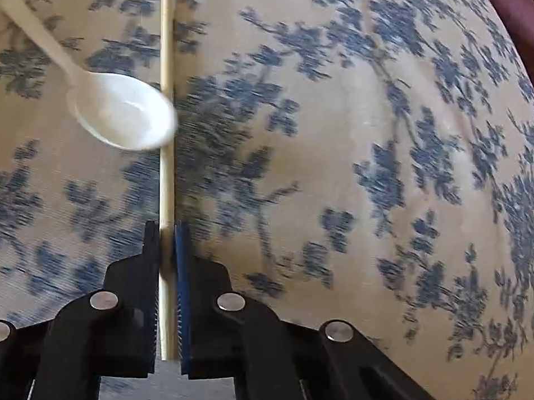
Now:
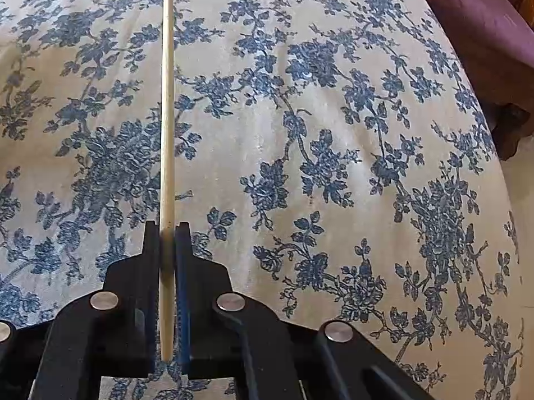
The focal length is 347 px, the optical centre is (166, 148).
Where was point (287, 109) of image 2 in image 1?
[387, 78]
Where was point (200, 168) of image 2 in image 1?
[305, 149]
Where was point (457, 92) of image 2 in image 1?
[519, 80]
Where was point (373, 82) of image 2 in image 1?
[454, 57]
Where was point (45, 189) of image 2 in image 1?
[82, 177]
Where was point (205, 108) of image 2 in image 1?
[296, 66]
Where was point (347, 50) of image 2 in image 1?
[424, 16]
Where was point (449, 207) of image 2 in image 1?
[528, 207]
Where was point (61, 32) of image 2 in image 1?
out of view
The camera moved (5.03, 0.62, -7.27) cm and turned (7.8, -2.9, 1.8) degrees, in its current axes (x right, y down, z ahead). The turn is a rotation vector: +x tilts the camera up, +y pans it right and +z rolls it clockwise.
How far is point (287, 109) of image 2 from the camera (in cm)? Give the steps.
In image 1: (387, 78)
Lens distortion: too large to triangulate
Depth ≈ 24.4 cm
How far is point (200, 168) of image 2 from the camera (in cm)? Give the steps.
In image 1: (305, 149)
Lens distortion: too large to triangulate
Depth ≈ 21.9 cm
